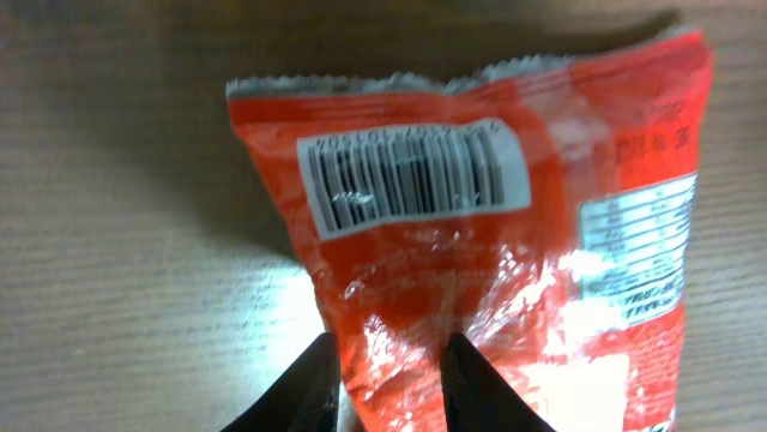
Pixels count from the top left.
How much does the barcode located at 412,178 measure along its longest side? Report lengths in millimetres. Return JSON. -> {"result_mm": 45}
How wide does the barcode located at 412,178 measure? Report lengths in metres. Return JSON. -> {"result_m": 0.019}
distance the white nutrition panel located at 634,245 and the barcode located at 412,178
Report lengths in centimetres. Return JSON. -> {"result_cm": 5.4}
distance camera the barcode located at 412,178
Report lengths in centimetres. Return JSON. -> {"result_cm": 7.7}
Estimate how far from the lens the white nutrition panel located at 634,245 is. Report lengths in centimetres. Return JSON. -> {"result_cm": 8.8}
